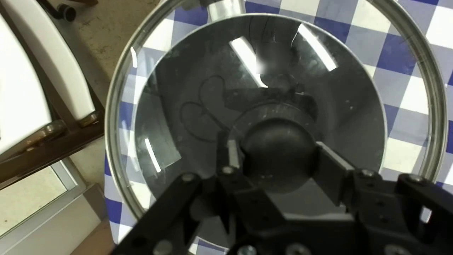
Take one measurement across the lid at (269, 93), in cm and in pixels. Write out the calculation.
True size: about 23.6 cm
Endpoints: (106, 114), (438, 72)
Apparent size = sqrt((438 - 106)^2 + (114 - 72)^2) = 335 px
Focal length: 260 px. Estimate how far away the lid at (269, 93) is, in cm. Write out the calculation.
Depth = focal length * true size / apparent size = 260 * 23.6 / 335 = 18.3 cm
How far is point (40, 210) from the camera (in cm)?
101.4
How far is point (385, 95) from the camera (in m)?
0.33
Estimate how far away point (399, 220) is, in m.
0.09
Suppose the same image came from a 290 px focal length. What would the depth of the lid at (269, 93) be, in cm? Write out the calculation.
Depth = focal length * true size / apparent size = 290 * 23.6 / 335 = 20.4 cm
